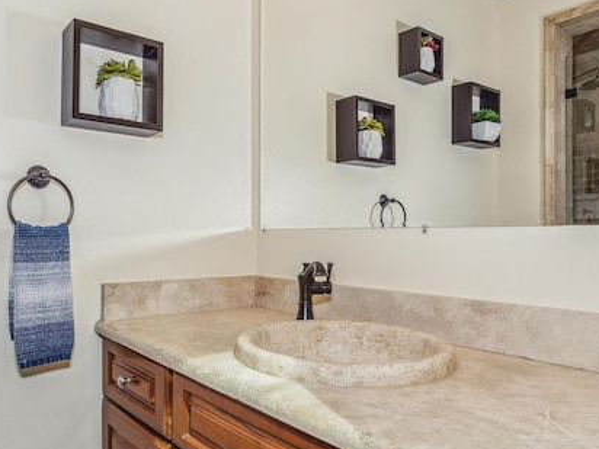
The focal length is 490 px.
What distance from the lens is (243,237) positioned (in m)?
1.77

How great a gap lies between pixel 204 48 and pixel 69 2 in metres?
0.46

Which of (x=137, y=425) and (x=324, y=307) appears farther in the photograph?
(x=324, y=307)

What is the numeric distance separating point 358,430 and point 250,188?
4.06 feet

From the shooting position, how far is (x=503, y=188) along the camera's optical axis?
1165 mm

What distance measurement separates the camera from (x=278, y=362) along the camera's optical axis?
0.88 metres

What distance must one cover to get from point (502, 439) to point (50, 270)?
107 centimetres

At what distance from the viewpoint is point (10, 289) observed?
1.18m

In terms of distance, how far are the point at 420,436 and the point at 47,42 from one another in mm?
1338

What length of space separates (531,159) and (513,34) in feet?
0.94

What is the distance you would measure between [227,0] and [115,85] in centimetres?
65

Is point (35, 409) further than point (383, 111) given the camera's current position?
No

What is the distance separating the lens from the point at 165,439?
1.06m

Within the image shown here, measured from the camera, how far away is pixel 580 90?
3.48 feet

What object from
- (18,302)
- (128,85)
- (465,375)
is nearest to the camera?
(465,375)

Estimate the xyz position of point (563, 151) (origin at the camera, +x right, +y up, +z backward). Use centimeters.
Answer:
(52, 14, -107)

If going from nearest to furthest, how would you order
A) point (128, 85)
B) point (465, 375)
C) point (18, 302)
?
point (465, 375), point (18, 302), point (128, 85)

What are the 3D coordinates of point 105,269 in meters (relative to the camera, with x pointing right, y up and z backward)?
(-0.58, -0.13, -1.40)

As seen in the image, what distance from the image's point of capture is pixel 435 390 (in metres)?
0.84

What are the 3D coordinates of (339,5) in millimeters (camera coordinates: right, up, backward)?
(118, 692, -1632)

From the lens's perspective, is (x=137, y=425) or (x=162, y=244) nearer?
(x=137, y=425)

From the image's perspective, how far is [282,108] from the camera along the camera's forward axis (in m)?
1.75

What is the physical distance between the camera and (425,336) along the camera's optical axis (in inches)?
43.8
